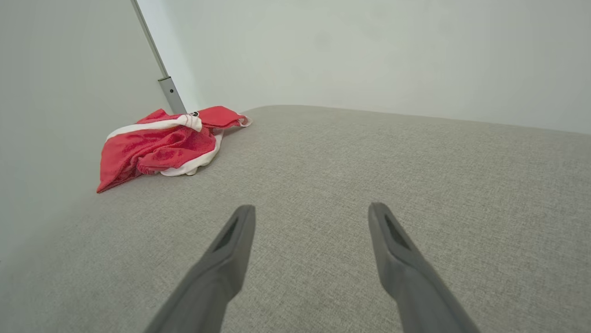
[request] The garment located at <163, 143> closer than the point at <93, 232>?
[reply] No.
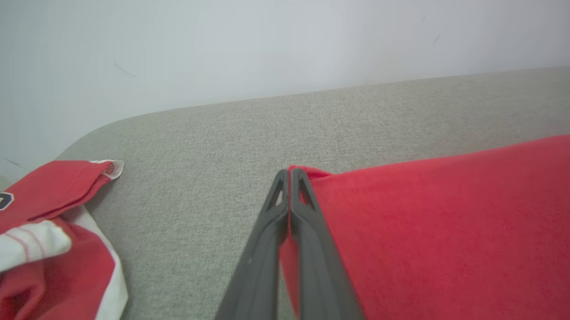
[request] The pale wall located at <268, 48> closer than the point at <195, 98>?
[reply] Yes.
